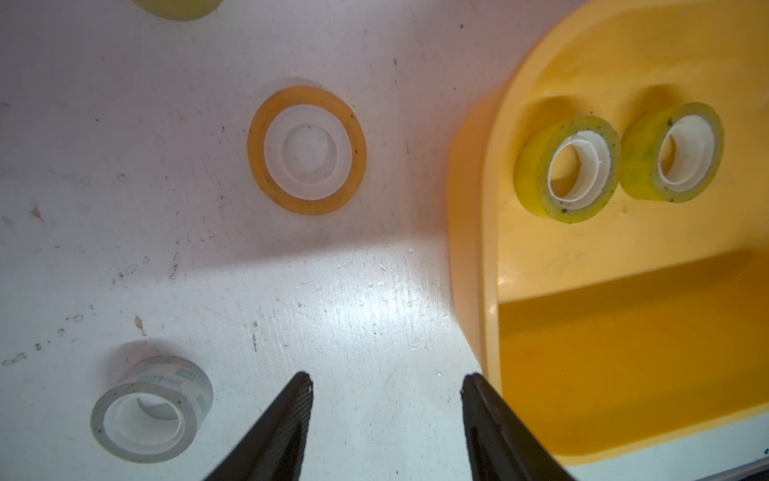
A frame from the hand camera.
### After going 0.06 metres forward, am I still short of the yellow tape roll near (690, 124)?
Yes.

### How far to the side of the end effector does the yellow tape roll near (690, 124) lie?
0.161 metres to the right.

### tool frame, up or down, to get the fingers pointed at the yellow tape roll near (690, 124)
Up.

